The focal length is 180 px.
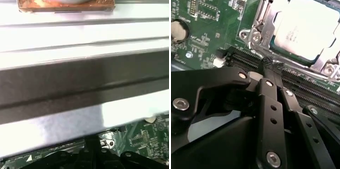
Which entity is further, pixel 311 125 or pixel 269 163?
pixel 311 125

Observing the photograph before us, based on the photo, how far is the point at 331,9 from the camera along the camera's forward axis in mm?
131

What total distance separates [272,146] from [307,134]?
0.024 meters

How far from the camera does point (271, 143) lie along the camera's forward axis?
0.225ft

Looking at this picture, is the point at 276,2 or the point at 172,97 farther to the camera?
the point at 276,2

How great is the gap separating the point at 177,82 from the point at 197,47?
0.119 meters

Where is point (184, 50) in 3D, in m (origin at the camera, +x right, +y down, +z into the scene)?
(-0.078, -0.037, 0.197)

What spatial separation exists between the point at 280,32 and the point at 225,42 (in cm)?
5.8

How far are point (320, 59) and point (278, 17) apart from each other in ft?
0.162

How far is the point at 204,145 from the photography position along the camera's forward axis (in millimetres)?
64

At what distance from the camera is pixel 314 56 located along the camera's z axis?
15.2 cm

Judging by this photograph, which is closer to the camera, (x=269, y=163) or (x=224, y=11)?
(x=269, y=163)

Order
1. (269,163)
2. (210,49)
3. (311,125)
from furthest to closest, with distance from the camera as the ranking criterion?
(210,49) > (311,125) > (269,163)

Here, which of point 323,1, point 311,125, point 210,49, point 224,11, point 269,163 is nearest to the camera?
point 269,163

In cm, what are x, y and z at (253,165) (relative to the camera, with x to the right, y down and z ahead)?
(-0.1, 2.7, 6.1)

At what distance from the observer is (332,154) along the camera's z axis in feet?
0.318

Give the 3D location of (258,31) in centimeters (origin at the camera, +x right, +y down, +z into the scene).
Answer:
(0.3, -4.6, 15.5)

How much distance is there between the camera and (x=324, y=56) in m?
0.150

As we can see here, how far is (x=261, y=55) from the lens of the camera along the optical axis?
0.557ft

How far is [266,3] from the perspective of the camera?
142 mm

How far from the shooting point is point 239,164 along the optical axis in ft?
0.209

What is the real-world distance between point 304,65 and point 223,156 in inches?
4.70
